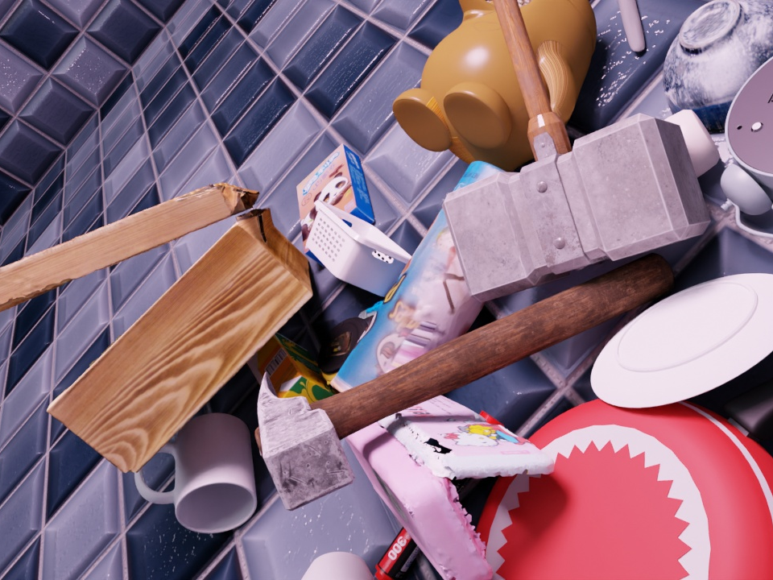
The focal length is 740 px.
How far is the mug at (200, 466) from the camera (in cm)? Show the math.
Edges: (133, 474), (254, 474)
Actual size across the line of sight ≈ 11.8 cm
Size in the image = 254 - 133 = 121 px
Depth = focal length × actual size / size in the image = 740 × 11.8 / 121 = 72.2 cm
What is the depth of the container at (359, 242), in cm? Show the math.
Edges: (311, 227), (401, 272)
Actual size across the line of sight ≈ 10.6 cm
Size in the image = √((401 - 311)² + (272 - 227)²) = 101 px
Depth = focal length × actual size / size in the image = 740 × 10.6 / 101 = 77.7 cm
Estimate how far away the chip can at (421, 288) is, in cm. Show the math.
Edges: (501, 170), (339, 392)
Actual size across the line of sight ≈ 23.5 cm
Size in the image = √((501 - 339)² + (392 - 170)²) = 275 px
Depth = focal length × actual size / size in the image = 740 × 23.5 / 275 = 63.2 cm
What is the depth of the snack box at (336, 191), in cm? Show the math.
Edges: (344, 145), (320, 264)
Actual size across the line of sight ≈ 14.8 cm
Size in the image = √((344 - 320)² + (264 - 145)²) = 121 px
Depth = focal length × actual size / size in the image = 740 × 14.8 / 121 = 90.5 cm
